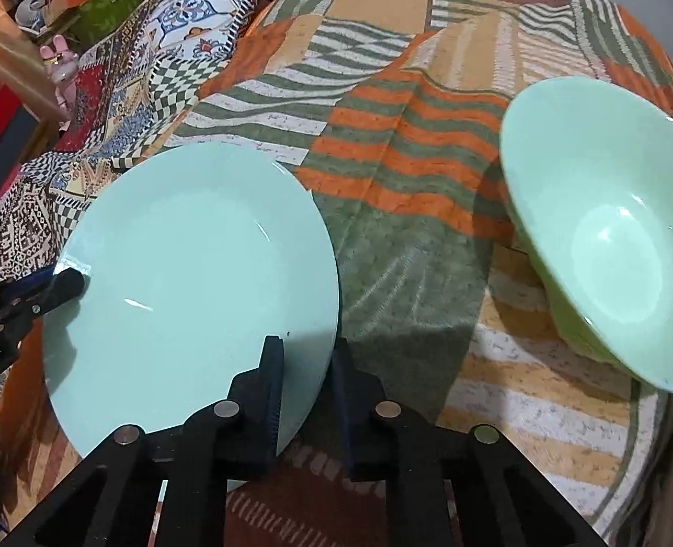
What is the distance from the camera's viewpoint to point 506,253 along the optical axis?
0.416 feet

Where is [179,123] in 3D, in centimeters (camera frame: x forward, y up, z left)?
(21.5, 12.0, 12.2)

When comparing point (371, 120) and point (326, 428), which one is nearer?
point (326, 428)

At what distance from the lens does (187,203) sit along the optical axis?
0.165 metres

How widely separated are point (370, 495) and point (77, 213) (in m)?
0.457

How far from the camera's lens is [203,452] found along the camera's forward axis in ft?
0.196

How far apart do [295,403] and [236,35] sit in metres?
0.471

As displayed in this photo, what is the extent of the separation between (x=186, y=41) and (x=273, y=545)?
53.5cm

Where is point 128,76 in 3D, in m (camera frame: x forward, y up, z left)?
(0.372, 0.326, 0.328)

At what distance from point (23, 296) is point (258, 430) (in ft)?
0.523

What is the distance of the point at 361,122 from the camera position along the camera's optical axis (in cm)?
17.1

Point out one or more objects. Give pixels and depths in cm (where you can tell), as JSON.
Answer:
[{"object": "mint-green plate", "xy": [195, 284], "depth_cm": 15.1}, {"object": "light green bowl", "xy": [624, 248]}]

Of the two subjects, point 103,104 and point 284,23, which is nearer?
point 284,23

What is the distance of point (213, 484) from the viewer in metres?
0.053

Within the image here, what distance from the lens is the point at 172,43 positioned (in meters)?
0.327

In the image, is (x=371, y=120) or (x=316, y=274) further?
(x=371, y=120)

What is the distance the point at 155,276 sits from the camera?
156 mm

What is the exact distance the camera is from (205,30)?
34.3cm
